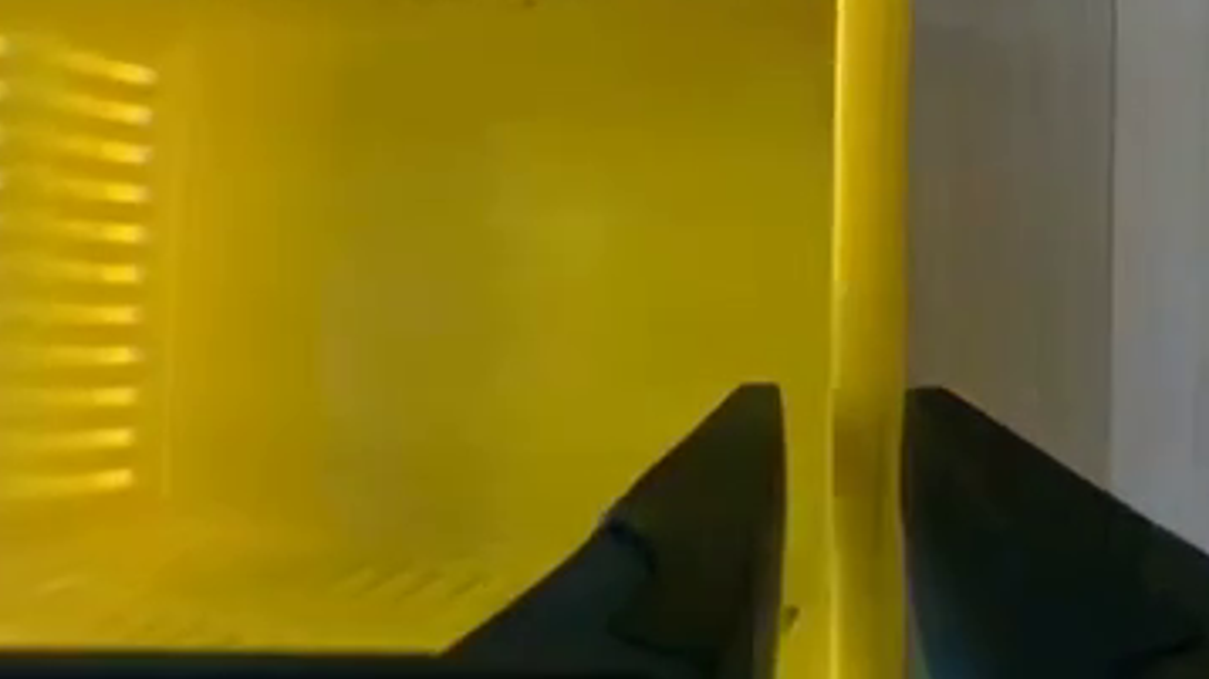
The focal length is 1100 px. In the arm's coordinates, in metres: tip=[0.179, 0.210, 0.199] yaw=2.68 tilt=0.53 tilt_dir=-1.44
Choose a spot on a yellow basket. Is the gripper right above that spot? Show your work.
Yellow basket: pixel (342, 103)
Spot straight below the gripper: (868, 438)
Error right in the image ≈ -0.116 m
Error up in the image ≈ 0.055 m
Image right, in the arm's axes = (cos(yaw), sin(yaw)) = (cos(2.68), sin(2.68)) = (-0.895, 0.445)
Image up, in the arm's axes = (-sin(yaw), cos(yaw)) = (-0.445, -0.895)
Move = error right * image right + error up * image up = -0.116 * (-0.895, 0.445) + 0.055 * (-0.445, -0.895) = (0.079, -0.101) m
New position = tip + move = (0.179, 0.210) + (0.079, -0.101) = (0.258, 0.109) m
Distance to move = sqrt(0.079^2 + (-0.101)^2) = 0.128 m
Lined up (within 0.02 m)? 0.128 >= 0.02, so no
